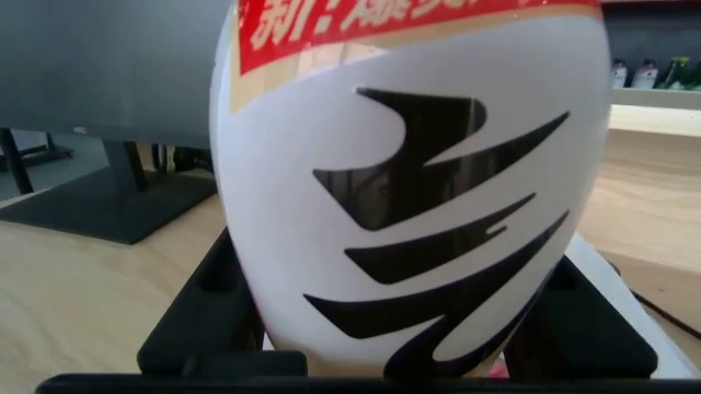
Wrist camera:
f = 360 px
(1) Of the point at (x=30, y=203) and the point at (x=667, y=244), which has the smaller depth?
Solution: the point at (x=667, y=244)
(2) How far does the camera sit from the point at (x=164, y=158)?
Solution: 57.6 cm
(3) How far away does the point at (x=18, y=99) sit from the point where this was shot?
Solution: 47.0 cm
